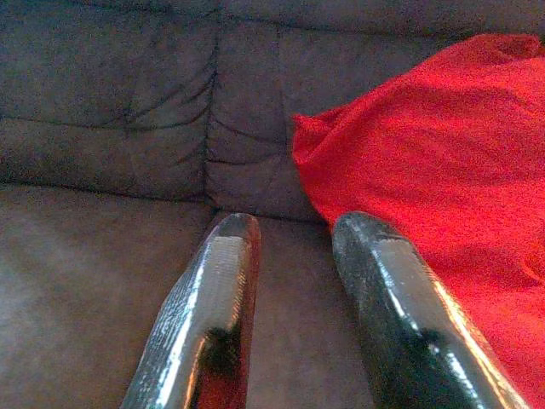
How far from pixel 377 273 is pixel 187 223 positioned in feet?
1.670

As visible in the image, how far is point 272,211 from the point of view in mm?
571

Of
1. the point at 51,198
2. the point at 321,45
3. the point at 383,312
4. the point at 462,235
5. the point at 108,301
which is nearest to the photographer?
the point at 383,312

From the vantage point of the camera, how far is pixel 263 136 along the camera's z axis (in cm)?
53.8

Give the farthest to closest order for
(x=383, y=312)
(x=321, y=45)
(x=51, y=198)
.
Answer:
(x=51, y=198), (x=321, y=45), (x=383, y=312)

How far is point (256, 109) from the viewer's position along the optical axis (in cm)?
53.0

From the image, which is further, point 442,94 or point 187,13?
point 187,13

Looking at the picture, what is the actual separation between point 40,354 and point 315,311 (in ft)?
0.979

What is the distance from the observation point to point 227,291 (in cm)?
6.1

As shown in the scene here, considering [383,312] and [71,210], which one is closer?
[383,312]

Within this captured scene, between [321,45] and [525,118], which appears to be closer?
[525,118]

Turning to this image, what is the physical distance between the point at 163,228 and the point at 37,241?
16.8 cm

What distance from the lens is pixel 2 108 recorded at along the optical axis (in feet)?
1.832

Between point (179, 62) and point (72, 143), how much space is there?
0.727ft

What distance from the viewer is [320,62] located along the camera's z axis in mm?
497

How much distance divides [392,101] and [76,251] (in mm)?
466

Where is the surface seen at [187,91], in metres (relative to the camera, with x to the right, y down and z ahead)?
(-0.136, -0.174, 0.538)

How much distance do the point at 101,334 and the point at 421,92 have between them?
47.4 cm

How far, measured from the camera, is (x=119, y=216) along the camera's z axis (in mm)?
540

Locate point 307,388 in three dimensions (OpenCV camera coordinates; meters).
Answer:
(0.033, 0.186, 0.347)

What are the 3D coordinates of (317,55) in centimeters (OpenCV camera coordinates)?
(6.0, -21.2, 49.7)

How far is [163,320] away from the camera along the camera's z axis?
0.200 feet

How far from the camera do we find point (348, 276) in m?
0.088
